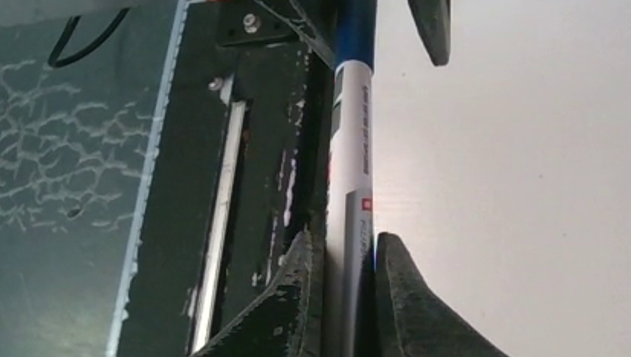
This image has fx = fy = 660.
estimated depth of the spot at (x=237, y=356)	83 mm.
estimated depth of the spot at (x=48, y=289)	508 mm.
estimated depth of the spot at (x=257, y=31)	502 mm.
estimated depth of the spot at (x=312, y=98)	471 mm.
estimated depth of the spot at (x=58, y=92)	578 mm.
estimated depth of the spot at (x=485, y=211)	387 mm.
